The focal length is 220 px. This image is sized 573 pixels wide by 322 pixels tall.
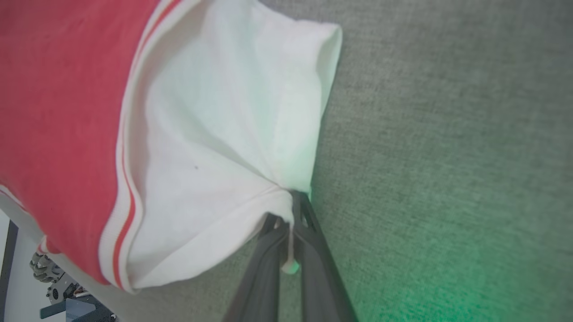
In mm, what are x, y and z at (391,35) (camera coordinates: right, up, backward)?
(43, 51, -88)

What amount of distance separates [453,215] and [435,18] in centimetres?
7.6

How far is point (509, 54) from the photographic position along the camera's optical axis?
0.236ft

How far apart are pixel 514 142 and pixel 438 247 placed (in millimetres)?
47

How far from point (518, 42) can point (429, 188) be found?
0.058 metres

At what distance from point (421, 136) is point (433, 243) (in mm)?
43

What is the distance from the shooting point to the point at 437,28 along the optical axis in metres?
0.082

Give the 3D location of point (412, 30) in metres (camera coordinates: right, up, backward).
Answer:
(0.050, 0.051, -0.085)

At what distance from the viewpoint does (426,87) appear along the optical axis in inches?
3.32

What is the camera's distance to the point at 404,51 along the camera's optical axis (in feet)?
0.286

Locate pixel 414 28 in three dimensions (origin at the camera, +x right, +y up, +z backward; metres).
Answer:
(0.051, 0.052, -0.085)

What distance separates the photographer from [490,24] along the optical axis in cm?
7.4

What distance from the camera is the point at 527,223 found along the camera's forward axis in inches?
2.90

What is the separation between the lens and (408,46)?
0.086 metres

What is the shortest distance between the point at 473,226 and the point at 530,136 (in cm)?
3.7

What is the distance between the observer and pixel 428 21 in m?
0.083

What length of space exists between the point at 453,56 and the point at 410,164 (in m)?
0.043

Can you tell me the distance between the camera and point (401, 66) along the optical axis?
0.088m
